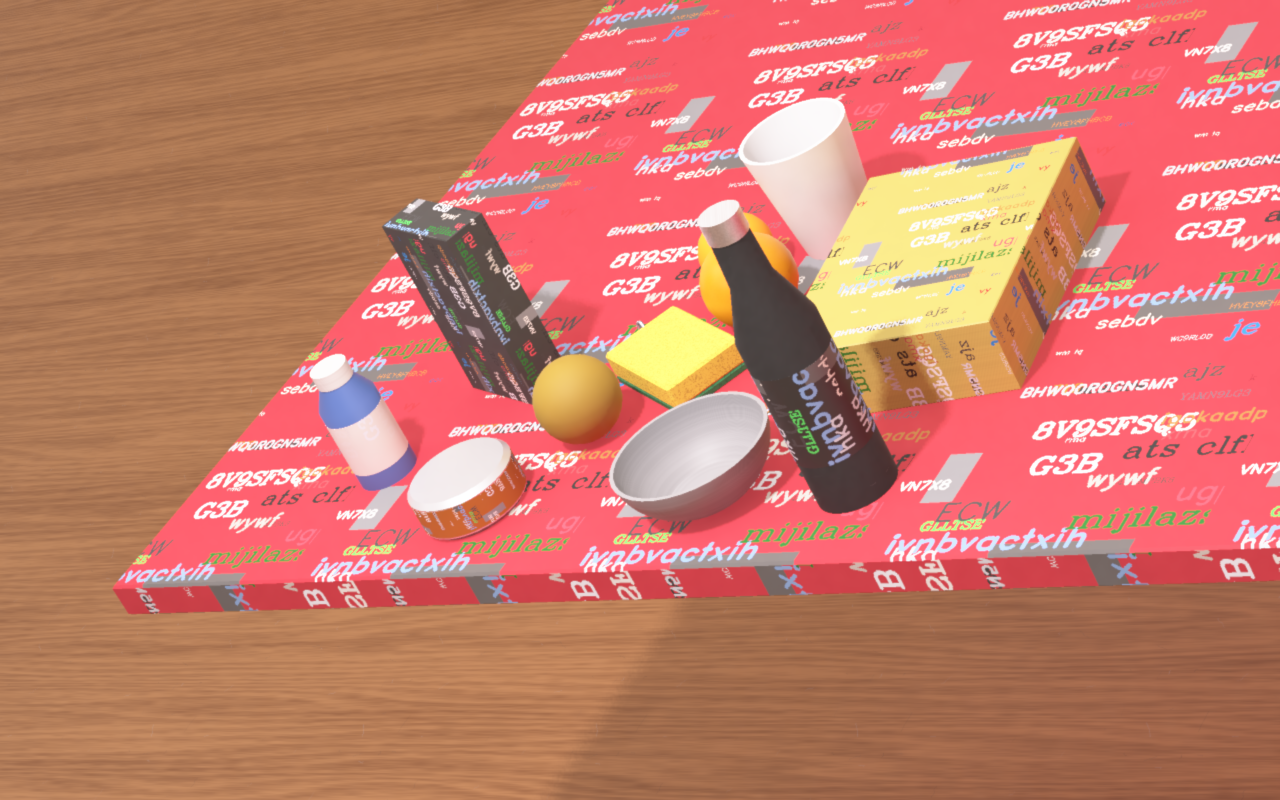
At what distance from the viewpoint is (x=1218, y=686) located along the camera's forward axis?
3.299 m

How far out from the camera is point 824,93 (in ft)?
9.966

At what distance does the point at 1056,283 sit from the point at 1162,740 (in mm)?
803

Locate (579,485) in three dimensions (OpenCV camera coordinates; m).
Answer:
(-0.044, 0.062, 2.680)

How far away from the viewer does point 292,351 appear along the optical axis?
4.740 metres

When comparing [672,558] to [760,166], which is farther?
[760,166]

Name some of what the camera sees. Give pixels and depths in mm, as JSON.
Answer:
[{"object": "bottle", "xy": [361, 425], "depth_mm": 2783}, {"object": "can", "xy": [467, 488], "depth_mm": 2675}]

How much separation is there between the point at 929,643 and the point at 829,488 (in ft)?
3.624

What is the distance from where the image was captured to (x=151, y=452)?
4679 mm

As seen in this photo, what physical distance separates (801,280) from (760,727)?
880 mm

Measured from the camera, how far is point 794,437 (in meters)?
2.461

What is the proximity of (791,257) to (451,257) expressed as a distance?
10.00 inches

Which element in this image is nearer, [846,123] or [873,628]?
[846,123]

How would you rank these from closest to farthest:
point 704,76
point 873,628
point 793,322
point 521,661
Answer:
point 793,322
point 704,76
point 873,628
point 521,661

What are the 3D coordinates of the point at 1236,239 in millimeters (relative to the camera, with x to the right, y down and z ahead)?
(415, -112, 2553)

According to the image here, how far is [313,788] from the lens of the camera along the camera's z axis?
3840 mm

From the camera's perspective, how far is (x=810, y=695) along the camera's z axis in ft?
11.725

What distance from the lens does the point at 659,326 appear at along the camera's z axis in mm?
2769
